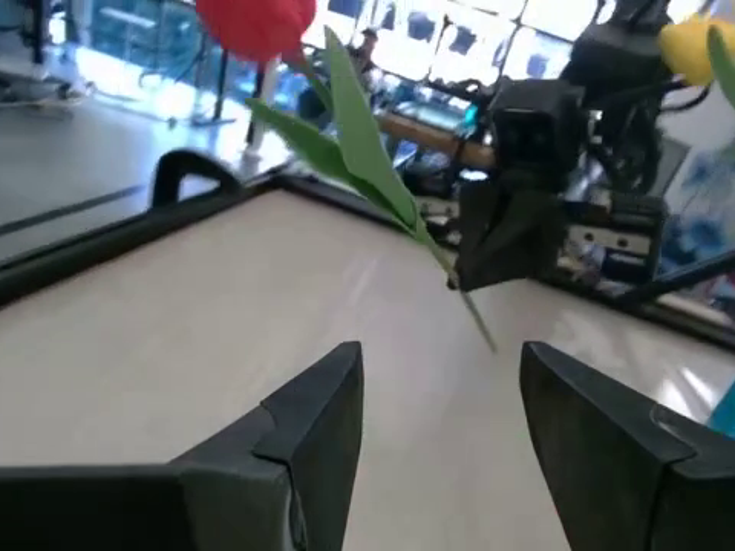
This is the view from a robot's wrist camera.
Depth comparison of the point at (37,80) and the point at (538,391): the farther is the point at (37,80).
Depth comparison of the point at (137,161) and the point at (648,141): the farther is the point at (137,161).
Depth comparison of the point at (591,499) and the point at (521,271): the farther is the point at (521,271).
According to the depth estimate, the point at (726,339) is 621 millimeters from the camera.
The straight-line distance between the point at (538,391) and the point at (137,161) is 3181 millimeters.
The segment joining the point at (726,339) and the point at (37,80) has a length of 4001 millimeters.
